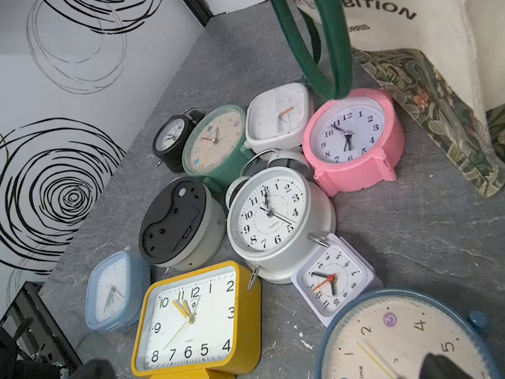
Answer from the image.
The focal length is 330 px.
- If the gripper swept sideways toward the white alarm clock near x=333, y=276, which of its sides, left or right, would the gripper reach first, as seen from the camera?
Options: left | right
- left
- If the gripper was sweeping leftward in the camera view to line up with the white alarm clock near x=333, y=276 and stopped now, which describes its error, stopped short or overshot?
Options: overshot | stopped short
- overshot
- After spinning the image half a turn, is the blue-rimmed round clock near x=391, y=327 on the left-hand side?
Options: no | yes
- yes
